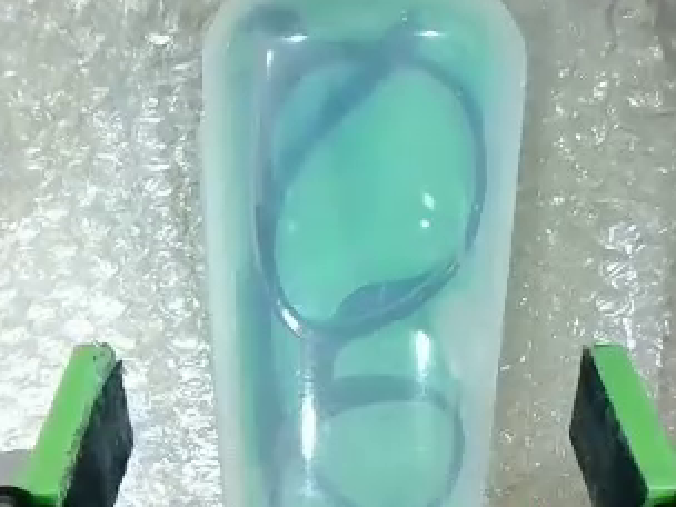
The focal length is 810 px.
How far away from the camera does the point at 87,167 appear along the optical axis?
0.556 feet

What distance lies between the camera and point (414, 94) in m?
0.149

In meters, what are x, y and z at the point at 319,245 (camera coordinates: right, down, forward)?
(-0.004, -0.001, 0.158)

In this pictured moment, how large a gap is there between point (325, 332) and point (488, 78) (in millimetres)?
60

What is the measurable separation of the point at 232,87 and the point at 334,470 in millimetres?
89

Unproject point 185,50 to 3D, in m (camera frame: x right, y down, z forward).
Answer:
(-0.032, -0.041, 0.159)

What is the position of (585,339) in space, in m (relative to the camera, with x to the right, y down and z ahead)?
(0.059, 0.021, 0.187)

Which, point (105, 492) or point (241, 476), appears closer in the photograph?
point (105, 492)

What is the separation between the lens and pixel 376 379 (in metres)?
0.171

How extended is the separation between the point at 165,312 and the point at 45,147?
0.153 ft

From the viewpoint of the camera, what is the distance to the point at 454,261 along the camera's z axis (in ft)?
0.536

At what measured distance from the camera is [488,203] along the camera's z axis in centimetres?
16.0

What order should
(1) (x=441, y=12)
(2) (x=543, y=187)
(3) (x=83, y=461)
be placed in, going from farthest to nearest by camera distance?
1. (2) (x=543, y=187)
2. (1) (x=441, y=12)
3. (3) (x=83, y=461)

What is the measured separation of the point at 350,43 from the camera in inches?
5.68

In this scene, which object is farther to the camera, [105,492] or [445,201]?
[445,201]

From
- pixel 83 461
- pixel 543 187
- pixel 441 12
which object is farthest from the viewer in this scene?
pixel 543 187

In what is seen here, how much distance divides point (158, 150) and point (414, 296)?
0.062m

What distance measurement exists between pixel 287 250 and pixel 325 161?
0.76 inches

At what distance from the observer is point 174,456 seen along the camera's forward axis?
203 millimetres

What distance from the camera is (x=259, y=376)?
169 mm

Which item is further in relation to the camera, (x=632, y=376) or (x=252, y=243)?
(x=252, y=243)

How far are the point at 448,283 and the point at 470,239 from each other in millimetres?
10

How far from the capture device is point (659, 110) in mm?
159
